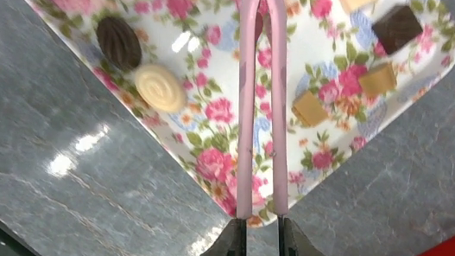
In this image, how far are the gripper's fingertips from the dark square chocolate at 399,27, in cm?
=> 18 centimetres
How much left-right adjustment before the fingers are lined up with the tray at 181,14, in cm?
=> 6 centimetres to the left
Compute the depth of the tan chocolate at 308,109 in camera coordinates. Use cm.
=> 24 centimetres
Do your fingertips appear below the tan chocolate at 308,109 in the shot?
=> yes
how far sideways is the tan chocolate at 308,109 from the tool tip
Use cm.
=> 3 centimetres to the right
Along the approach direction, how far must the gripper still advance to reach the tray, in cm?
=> 15 centimetres
